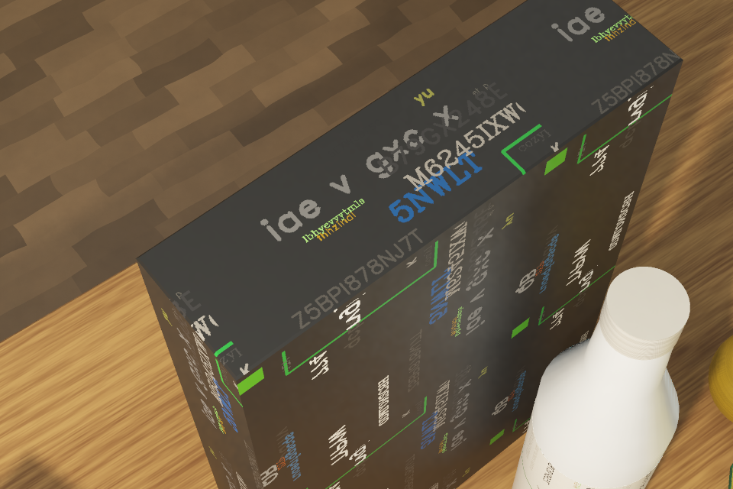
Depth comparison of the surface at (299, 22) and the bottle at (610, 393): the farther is the surface at (299, 22).
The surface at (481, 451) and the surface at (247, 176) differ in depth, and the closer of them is the surface at (481, 451).
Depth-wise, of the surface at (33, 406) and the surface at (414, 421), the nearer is the surface at (414, 421).
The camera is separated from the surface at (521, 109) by forty-one centimetres.
